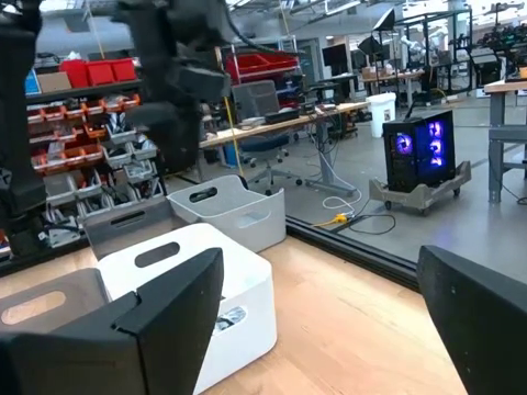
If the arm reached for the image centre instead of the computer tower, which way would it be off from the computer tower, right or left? Left.
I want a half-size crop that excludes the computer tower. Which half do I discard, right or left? Right.
